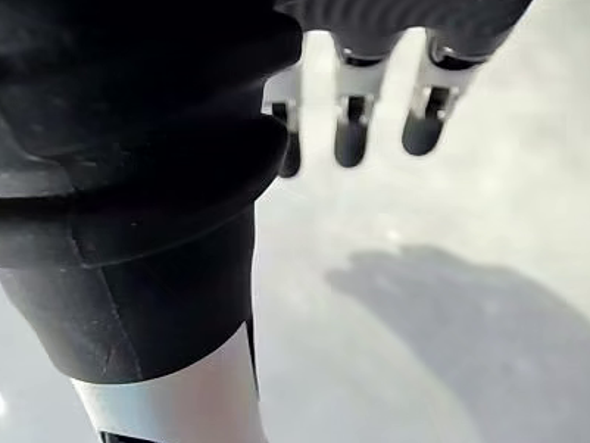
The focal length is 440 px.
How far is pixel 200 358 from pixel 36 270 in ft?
0.10

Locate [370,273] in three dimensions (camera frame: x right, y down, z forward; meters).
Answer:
(0.034, 0.023, 0.197)

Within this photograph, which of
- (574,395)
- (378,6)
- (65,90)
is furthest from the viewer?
(574,395)

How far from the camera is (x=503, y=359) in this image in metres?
0.18

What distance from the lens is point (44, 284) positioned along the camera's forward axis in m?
0.07

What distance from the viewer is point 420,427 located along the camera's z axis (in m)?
0.19

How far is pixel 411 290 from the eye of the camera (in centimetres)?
19.3

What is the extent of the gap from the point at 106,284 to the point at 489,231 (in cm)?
16.9

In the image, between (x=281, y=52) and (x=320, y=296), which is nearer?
(x=281, y=52)

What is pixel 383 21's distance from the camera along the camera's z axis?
0.10m

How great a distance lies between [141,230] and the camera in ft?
0.19

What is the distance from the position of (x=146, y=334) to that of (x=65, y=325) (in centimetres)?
1.2

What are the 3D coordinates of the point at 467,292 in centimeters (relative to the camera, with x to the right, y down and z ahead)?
(7.5, 3.1, 18.9)

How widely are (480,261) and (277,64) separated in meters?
0.16

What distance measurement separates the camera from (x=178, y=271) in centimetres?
6.7

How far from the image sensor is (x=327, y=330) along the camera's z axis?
19.8cm

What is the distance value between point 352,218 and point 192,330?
136 millimetres

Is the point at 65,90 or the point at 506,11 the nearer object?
the point at 65,90

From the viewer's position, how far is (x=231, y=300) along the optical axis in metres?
0.08

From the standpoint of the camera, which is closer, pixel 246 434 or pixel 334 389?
pixel 246 434

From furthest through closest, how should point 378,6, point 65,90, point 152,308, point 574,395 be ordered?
1. point 574,395
2. point 378,6
3. point 152,308
4. point 65,90

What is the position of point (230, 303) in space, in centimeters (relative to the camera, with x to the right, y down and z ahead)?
(-1.1, 1.4, 7.9)

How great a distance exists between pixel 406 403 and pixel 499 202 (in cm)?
9.6
